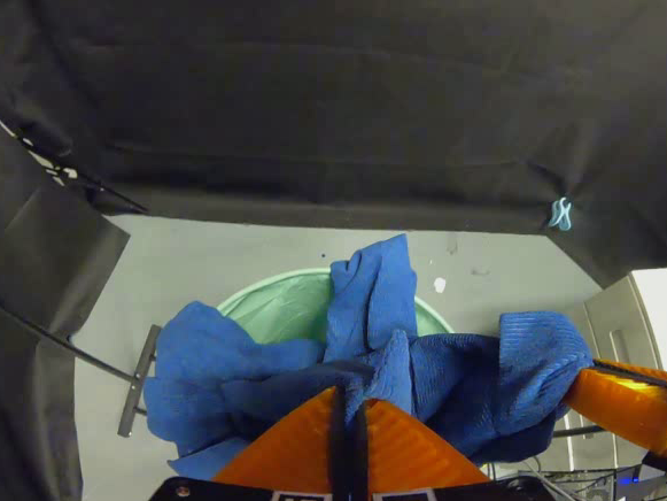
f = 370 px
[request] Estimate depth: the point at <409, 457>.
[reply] about 9.4 cm
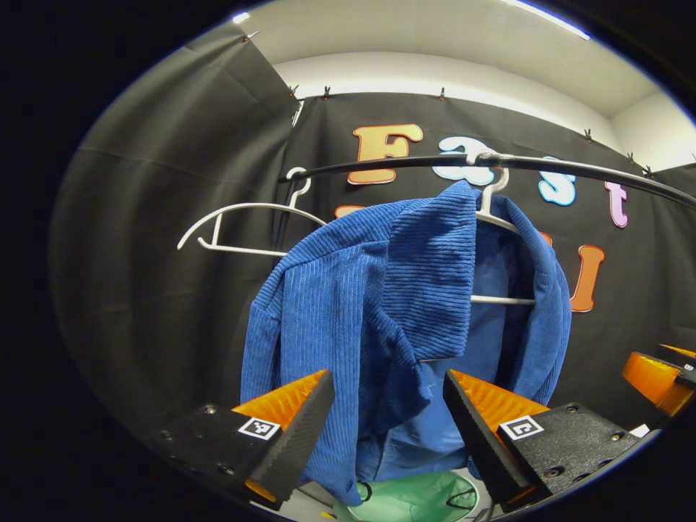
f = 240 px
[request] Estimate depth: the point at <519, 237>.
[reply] about 22.5 cm
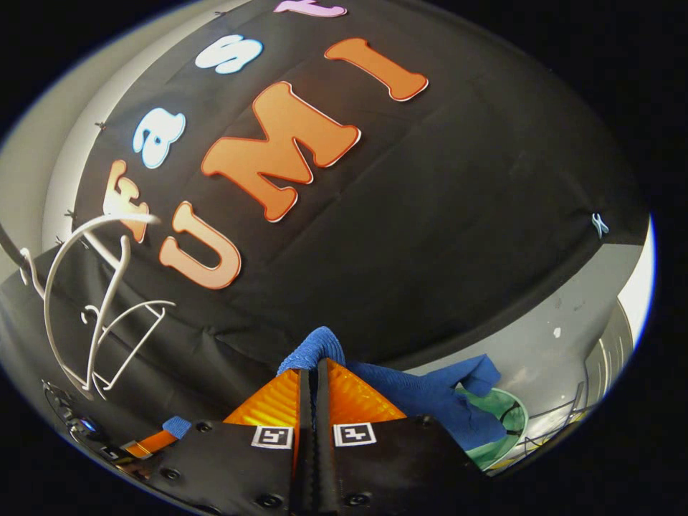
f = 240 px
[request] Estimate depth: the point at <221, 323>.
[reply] about 79.6 cm
